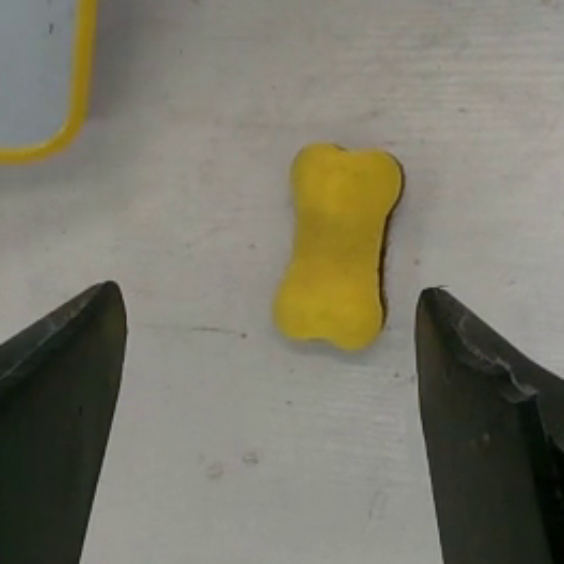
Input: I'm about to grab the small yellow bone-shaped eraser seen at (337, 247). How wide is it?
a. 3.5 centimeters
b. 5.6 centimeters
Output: a. 3.5 centimeters
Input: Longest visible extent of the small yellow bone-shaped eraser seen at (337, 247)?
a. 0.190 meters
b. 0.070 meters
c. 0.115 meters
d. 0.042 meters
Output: b. 0.070 meters
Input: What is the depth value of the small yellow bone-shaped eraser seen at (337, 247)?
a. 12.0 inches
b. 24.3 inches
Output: a. 12.0 inches
